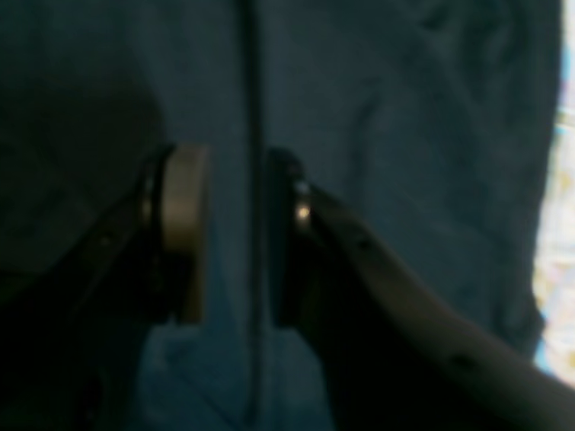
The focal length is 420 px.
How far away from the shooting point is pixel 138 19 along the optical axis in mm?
161

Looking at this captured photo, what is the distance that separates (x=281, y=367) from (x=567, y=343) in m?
0.18

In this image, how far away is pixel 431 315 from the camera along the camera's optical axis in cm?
6.6

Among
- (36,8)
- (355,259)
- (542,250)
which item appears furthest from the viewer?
(542,250)

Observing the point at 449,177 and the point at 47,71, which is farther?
the point at 449,177

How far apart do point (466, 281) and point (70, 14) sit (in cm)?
22.5

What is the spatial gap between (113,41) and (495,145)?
199 millimetres

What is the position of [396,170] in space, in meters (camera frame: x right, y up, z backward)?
(0.052, 0.022, -0.214)

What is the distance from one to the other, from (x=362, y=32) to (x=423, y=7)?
0.127ft

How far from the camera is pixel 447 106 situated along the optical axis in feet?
0.74

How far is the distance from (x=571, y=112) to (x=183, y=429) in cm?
27.0

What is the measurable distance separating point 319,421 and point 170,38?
0.18 meters

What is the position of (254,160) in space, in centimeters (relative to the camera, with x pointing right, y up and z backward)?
(-1.5, 2.5, -18.4)

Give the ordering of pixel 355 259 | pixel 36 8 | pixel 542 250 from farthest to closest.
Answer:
pixel 542 250, pixel 36 8, pixel 355 259

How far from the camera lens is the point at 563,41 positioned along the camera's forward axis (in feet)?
0.85

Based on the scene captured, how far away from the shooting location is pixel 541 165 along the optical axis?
0.836 ft

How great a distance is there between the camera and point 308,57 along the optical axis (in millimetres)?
193

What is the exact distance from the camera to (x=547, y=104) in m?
0.26

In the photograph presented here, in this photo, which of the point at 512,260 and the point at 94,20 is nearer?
the point at 94,20

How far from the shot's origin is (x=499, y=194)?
242mm

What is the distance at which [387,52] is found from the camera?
21.0 cm

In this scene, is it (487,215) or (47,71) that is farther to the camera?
(487,215)

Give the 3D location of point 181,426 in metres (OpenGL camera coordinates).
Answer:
(-0.046, -0.089, -0.175)
